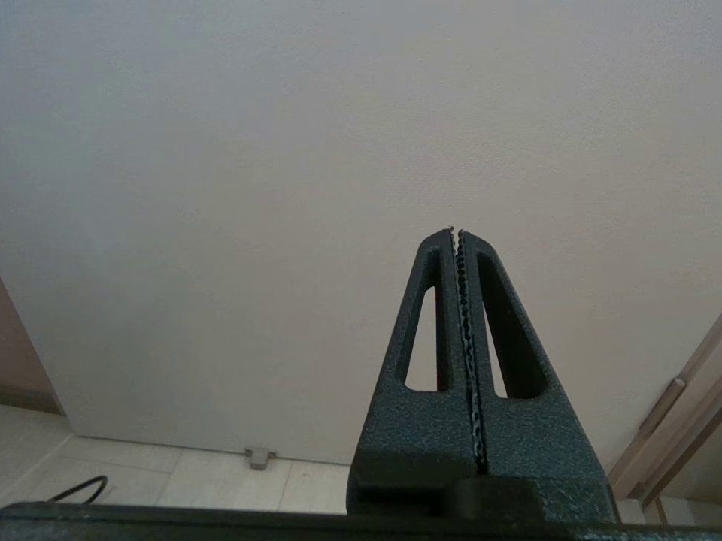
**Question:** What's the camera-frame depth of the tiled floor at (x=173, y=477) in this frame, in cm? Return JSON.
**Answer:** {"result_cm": 81}

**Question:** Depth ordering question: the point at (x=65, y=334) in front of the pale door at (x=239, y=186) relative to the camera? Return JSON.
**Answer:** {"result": false}

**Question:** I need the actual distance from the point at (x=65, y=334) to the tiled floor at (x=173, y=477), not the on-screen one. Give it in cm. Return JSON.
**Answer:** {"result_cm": 29}

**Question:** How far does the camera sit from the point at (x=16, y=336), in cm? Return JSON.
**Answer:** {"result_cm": 84}

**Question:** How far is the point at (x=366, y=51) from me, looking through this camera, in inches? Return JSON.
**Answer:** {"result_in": 17}

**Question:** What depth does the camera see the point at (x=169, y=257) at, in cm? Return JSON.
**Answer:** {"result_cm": 60}

